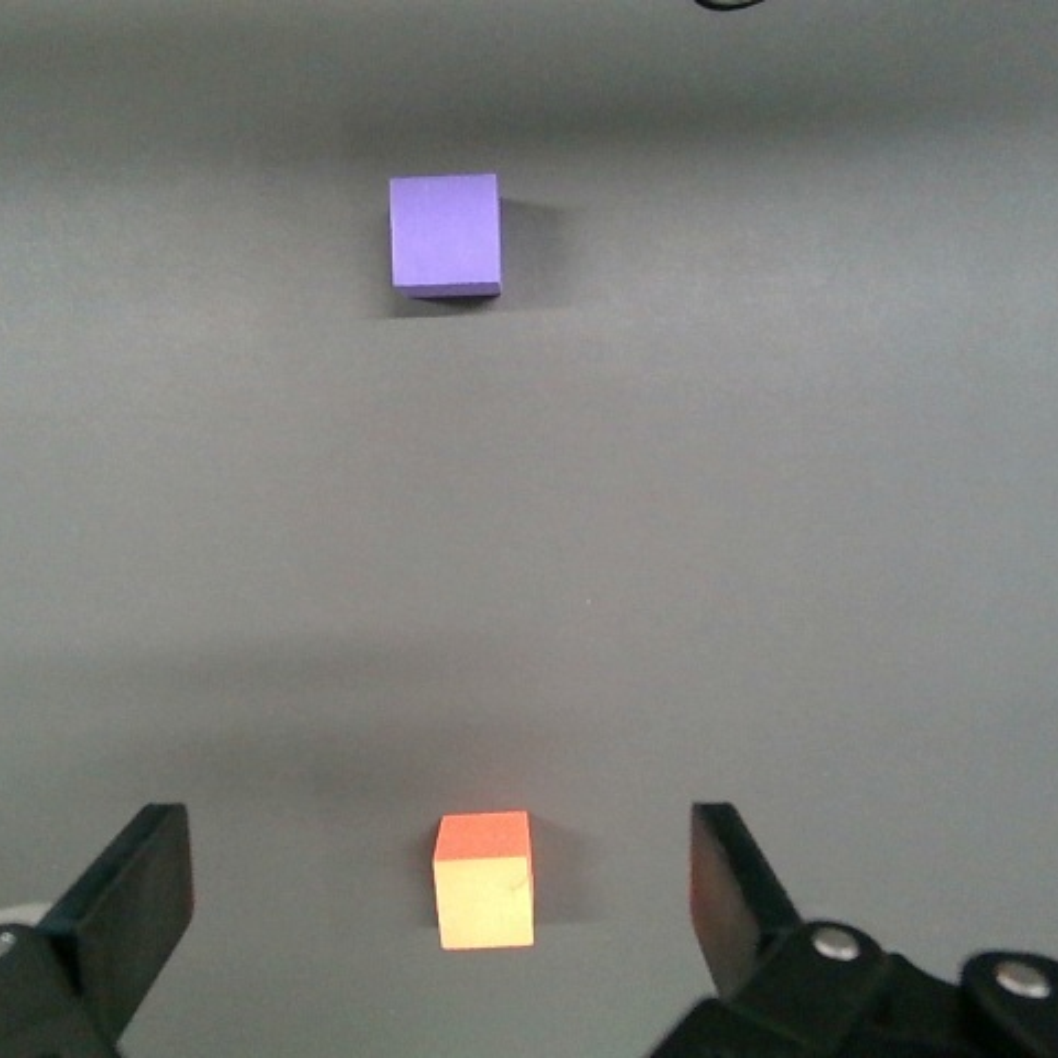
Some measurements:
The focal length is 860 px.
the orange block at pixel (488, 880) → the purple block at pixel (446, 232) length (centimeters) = 40.3
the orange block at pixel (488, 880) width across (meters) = 0.064
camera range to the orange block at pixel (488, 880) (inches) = 21.7
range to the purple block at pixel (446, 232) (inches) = 19.2
